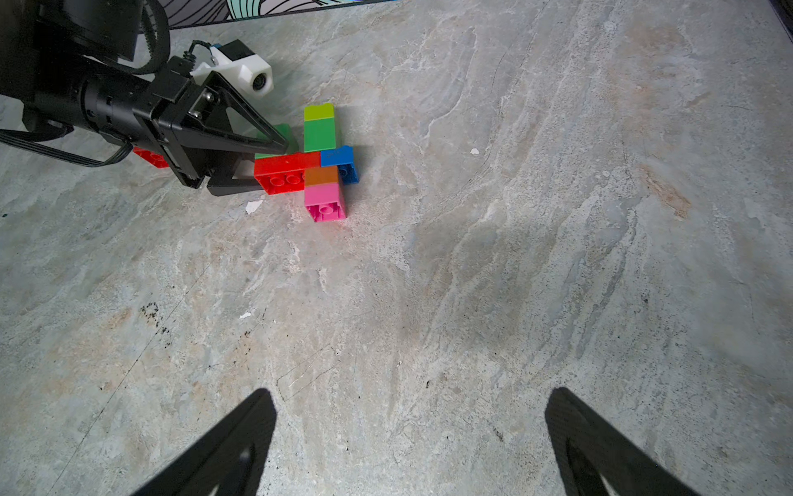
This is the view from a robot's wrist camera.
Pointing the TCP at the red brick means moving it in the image up.
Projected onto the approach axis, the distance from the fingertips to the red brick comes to 21.8 centimetres.
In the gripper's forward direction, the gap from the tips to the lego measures 22.2 centimetres.
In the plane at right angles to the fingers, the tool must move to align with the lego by 8.3 centimetres left and 3.5 centimetres up.
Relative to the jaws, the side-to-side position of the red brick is 12.1 centimetres left.
